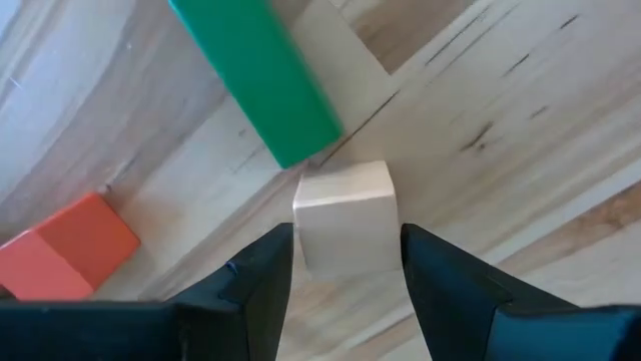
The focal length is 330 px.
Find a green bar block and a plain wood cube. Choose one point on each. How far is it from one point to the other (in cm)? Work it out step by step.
Green bar block: pixel (236, 29), depth ~ 9.3 cm
Plain wood cube: pixel (346, 212), depth ~ 9.8 cm
Difference across the image ~ 6.2 cm
Depth difference = 9.8 - 9.3 = 0.5 cm
Total distance = sqrt(difference across the image**2 + depth difference**2) = sqrt(6.2**2 + 0.5**2) = 6.2 cm
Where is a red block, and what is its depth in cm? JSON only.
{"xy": [63, 257], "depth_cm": 11.0}
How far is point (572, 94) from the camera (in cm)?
10.7
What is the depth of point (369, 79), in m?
0.108
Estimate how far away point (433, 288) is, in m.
0.084
